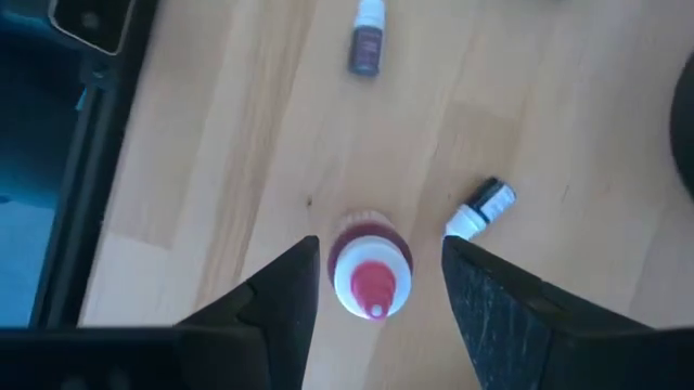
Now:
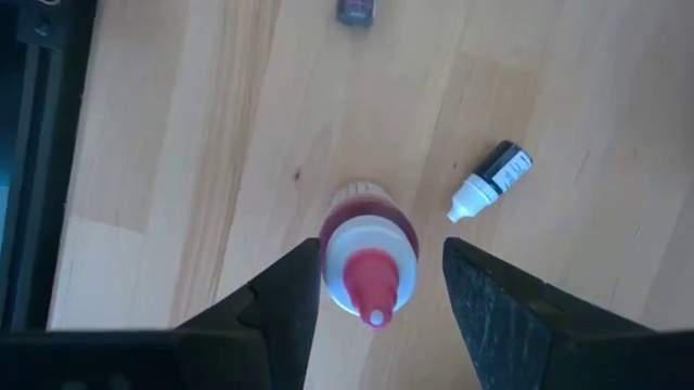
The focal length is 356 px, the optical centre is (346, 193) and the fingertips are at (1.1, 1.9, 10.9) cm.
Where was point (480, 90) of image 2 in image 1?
[471, 133]
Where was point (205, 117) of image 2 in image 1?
[231, 149]
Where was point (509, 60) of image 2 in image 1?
[495, 110]
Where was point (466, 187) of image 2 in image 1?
[458, 216]
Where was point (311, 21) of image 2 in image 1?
[328, 71]
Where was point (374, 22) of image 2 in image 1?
[379, 73]
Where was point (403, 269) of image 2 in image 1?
[400, 280]
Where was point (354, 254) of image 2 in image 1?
[359, 264]
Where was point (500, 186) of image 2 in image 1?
[487, 216]
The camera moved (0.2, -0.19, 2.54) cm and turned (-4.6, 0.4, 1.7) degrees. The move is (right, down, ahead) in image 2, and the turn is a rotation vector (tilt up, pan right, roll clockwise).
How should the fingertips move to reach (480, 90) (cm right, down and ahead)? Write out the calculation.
In image 1: (471, 133)
Lens distortion: small, but the parallax is too slight for a reliable depth
Depth by eye ~ 18.2 cm
Right of the camera = (x - centre x) * depth / focal length = (480 - 346) * 18.2 / 356 = 6.9 cm
Down from the camera = (y - centre y) * depth / focal length = (90 - 193) * 18.2 / 356 = -5.3 cm
Offset = (right, down, depth) - fingertips = (6.9, -5.3, 18.2) - (1.1, 1.9, 10.9) = (5.8, -7.2, 7.3) cm
Between the fingers? no
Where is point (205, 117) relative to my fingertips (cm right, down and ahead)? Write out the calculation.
In image 1: (231, 149)
Lens distortion: small
Without the rotation = (231, 149) rotated by (4.6, -0.4, -1.7) degrees = (225, 123)
Shift in x = 225 - 205 = 20 px
Pixels from centre = 225 - 346 = -121 px
Depth = (focal length * move right - pixels from centre * move ahead) / shift = (356 * 0.2 - (-121) * 2.54) / 20 = (71.2 - (-307.34)) / 20 = 378.54 / 20 = 18.9 cm
Right of the camera = (x - centre x) * depth / focal length = (205 - 346) * 18.9 / 356 = -7.5 cm
Down from the camera = (y - centre y) * depth / focal length = (117 - 193) * 18.9 / 356 = -4.0 cm
Offset = (right, down, depth) - fingertips = (-7.5, -4.0, 18.9) - (1.1, 1.9, 10.9) = (-8.6, -5.9, 8.0) cm
Between the fingers? no
